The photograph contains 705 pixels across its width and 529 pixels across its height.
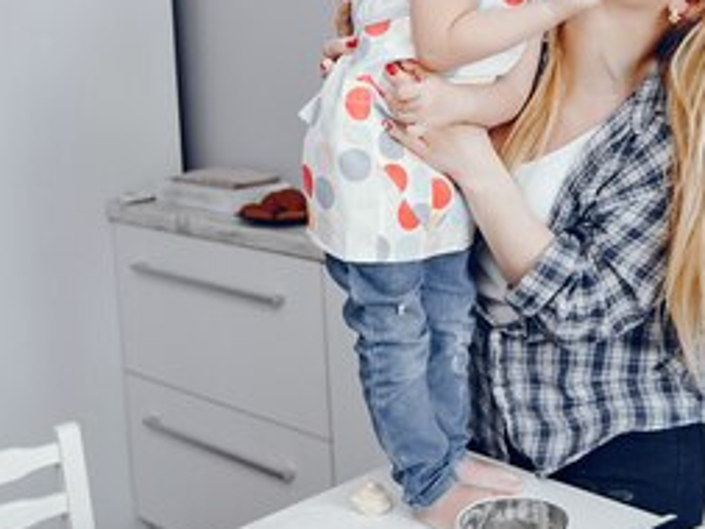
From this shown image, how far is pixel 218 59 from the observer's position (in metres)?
3.01

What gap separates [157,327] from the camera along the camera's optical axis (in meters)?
2.79

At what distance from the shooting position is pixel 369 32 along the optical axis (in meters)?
1.26

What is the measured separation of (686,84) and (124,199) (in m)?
1.92

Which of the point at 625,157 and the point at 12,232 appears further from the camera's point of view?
the point at 12,232

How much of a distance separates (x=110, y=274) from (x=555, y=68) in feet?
5.99

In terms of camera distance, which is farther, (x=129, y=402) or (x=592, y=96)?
(x=129, y=402)

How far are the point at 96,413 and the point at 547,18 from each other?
2.09 meters

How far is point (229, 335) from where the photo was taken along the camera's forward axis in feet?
8.42

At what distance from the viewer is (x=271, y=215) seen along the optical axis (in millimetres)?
2479

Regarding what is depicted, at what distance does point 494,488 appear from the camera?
1.13m

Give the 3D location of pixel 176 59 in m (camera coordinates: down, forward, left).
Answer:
(-0.56, 3.10, 0.47)

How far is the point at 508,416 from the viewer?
1272 mm

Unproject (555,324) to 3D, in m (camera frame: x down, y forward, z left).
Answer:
(0.06, 1.18, -0.22)

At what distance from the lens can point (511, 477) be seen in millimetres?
1164

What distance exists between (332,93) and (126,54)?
1730 millimetres

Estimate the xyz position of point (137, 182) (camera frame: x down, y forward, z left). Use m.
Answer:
(-0.21, 2.92, 0.53)

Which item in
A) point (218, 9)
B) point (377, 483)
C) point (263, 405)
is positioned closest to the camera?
point (377, 483)

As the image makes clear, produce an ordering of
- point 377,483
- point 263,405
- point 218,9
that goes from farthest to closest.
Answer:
1. point 218,9
2. point 263,405
3. point 377,483

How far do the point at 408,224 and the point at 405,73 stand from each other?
0.53 feet

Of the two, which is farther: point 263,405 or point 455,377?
point 263,405

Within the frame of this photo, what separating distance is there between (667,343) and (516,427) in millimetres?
195

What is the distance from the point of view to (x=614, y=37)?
1230 millimetres
